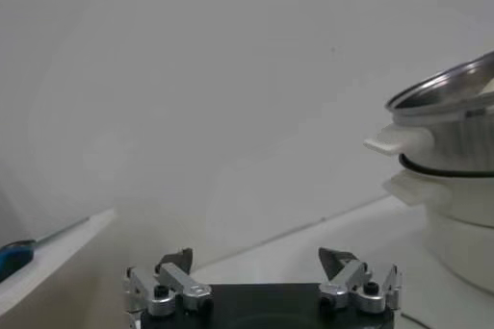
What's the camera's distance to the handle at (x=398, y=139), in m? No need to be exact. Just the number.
0.32
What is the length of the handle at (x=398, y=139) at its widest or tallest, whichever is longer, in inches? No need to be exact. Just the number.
3
